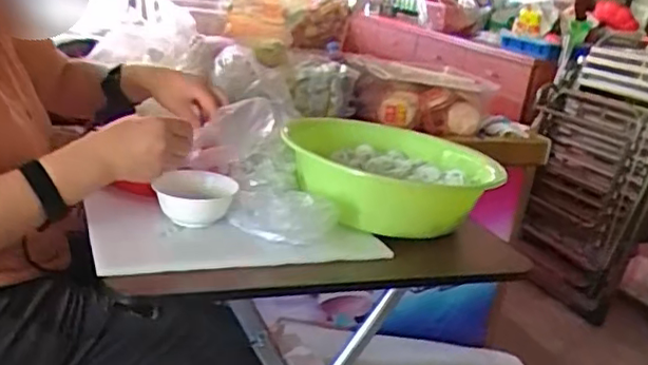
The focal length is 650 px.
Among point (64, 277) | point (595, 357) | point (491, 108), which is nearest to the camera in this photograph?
point (64, 277)

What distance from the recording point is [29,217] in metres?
0.722

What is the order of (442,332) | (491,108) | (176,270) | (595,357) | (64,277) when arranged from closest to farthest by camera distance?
(176,270)
(64,277)
(442,332)
(595,357)
(491,108)

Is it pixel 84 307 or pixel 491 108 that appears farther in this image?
pixel 491 108

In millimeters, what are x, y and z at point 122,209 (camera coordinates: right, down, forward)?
(-260, 35, 835)

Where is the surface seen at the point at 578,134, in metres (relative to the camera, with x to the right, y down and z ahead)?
(0.948, -0.179, 2.398)

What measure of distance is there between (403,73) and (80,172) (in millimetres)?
966

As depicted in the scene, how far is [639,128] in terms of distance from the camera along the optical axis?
6.859ft

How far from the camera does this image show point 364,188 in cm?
88.4

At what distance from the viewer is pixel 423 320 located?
158.0 centimetres

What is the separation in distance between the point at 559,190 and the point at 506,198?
0.781 m

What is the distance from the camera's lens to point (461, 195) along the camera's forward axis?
2.954ft

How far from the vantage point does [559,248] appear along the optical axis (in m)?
2.286

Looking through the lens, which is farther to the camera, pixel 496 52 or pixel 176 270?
pixel 496 52

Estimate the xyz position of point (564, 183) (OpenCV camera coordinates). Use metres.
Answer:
(0.835, 0.002, 2.243)

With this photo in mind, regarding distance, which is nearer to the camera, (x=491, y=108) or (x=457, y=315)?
(x=457, y=315)

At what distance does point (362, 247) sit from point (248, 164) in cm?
22.8

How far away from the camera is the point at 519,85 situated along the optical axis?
263.2 cm

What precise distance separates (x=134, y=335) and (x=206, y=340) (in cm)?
9.5

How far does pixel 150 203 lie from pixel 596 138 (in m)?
1.899

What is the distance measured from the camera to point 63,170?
0.779 m

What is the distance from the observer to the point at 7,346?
78.7 cm

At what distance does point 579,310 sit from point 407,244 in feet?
4.948
